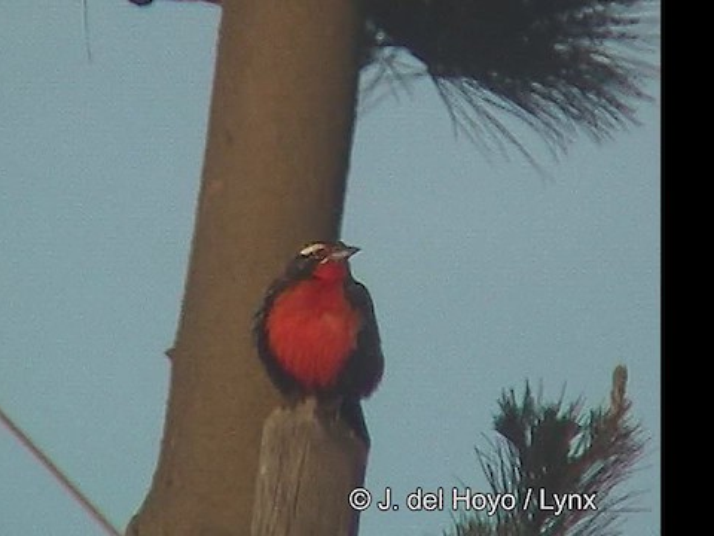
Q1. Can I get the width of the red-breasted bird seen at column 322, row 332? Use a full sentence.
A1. The width of the red-breasted bird seen at column 322, row 332 is 0.11 m.

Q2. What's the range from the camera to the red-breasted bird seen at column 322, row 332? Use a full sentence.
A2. Relative to the camera, the red-breasted bird seen at column 322, row 332 sits at a depth of 1.92 m.

